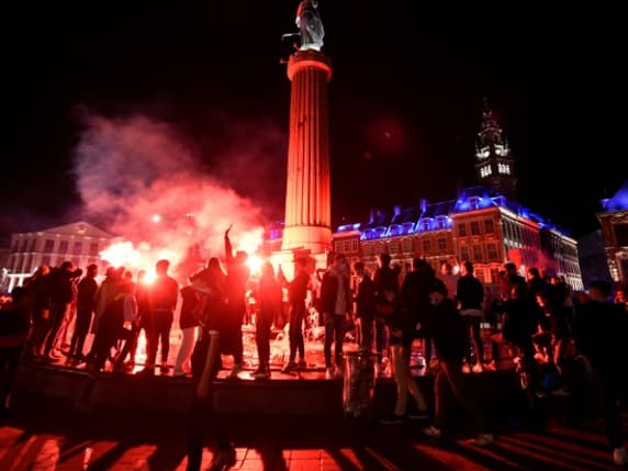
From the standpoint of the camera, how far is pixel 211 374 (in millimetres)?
3928

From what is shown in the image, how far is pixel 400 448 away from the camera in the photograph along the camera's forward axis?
177 inches

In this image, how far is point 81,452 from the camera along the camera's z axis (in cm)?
439

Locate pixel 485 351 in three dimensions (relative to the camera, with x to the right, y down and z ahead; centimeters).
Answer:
(541, 366, 1086)

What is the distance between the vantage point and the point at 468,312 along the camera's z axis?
673 cm

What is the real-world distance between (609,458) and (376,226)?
4639 cm

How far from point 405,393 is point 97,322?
6086 mm

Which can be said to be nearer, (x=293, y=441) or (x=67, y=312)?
(x=293, y=441)

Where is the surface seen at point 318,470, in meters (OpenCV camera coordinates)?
(0.06, 2.68, 3.96)

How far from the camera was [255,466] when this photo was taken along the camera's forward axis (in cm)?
408

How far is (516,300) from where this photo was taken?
6365 mm

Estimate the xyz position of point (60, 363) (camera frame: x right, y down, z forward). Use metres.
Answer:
(-5.25, 2.67, 7.23)

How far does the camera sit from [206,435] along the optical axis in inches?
201

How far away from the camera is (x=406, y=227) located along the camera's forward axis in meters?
47.1

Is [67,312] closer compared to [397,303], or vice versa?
[397,303]

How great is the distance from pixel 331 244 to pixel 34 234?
64484mm

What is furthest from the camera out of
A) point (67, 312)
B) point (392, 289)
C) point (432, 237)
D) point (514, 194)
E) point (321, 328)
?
point (514, 194)

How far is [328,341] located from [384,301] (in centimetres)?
162

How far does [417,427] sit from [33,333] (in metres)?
8.68

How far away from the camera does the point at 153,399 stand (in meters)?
6.06

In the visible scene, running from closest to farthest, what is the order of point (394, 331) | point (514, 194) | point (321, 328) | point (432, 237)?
point (394, 331), point (321, 328), point (432, 237), point (514, 194)

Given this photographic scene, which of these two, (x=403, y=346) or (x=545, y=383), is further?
(x=545, y=383)

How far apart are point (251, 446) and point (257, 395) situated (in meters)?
1.22
